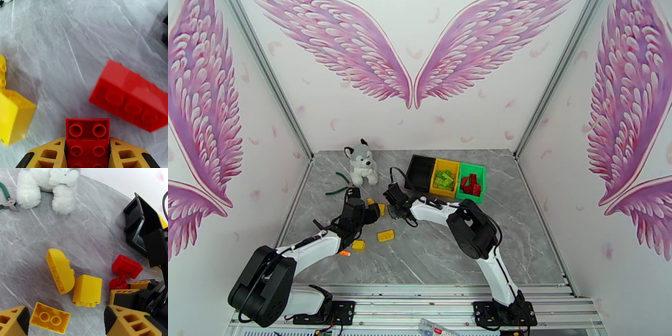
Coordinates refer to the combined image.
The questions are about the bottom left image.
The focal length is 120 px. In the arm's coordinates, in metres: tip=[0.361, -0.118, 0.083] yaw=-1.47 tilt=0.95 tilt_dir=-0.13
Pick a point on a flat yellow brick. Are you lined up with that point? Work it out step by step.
Flat yellow brick: at (50, 317)
Where the gripper would land, going straight down: (55, 309)
Error right in the image ≈ -0.007 m
Error up in the image ≈ -0.011 m
Image right, in the arm's axes = (cos(yaw), sin(yaw)) = (cos(-1.47), sin(-1.47)) = (0.101, -0.995)
Image up, in the arm's axes = (-sin(yaw), cos(yaw)) = (0.995, 0.101)
Move = error right × image right + error up × image up = -0.007 × (0.101, -0.995) + (-0.011) × (0.995, 0.101) = (-0.012, 0.006) m
Goal = tip + move = (0.361, -0.118) + (-0.012, 0.006) = (0.349, -0.112) m
Distance to move = √((-0.012)² + 0.006²) = 0.013 m
Lined up (within 0.02 m)? 0.013 < 0.02, so yes
